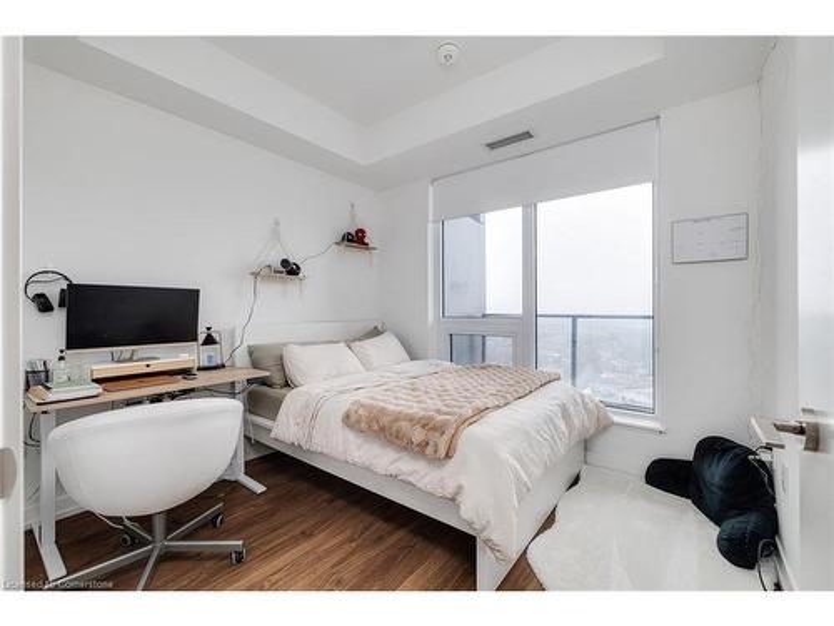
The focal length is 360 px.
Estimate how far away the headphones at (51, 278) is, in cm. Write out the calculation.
Opposite edges: (23, 283), (73, 283)
Actual span ≈ 27.8 cm
Span in pixels = 73 − 23 = 50 px
Depth = focal length × actual span ÷ span in pixels = 360 × 27.8 ÷ 50 = 200.2 cm
